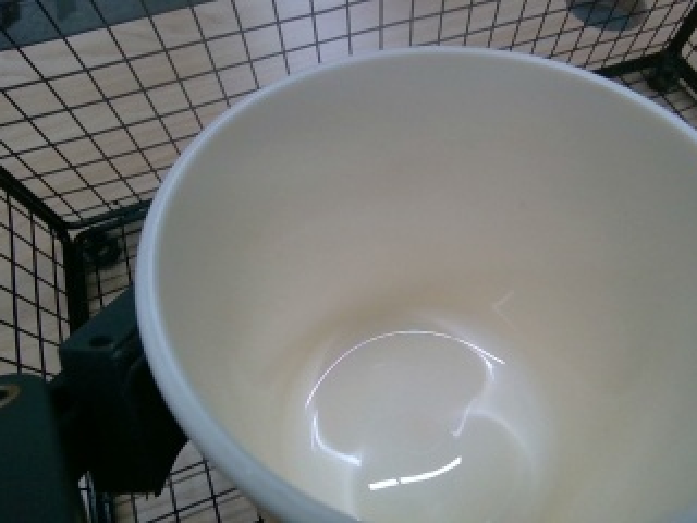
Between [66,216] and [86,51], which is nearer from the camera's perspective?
[66,216]

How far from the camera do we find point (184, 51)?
0.272 m

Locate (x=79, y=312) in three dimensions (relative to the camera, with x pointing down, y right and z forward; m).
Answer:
(0.021, -0.111, 0.204)

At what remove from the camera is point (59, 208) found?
23.0 centimetres

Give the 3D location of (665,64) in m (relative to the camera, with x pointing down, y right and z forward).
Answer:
(-0.108, 0.173, 0.244)

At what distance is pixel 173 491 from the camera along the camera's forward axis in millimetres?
173

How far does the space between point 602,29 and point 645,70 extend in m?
0.034

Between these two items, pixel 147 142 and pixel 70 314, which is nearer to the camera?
pixel 70 314

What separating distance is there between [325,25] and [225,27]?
58 mm

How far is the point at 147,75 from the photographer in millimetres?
265

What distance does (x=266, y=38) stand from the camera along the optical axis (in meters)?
0.274

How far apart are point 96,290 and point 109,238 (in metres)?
0.025

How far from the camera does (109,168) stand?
23.9 centimetres

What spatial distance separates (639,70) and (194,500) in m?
0.298

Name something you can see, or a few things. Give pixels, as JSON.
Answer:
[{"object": "cup", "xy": [478, 295]}, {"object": "basket mesh", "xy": [16, 210]}]

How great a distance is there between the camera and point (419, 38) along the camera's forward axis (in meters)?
0.267

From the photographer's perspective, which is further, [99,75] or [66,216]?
[99,75]

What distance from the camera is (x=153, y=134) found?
0.808 feet
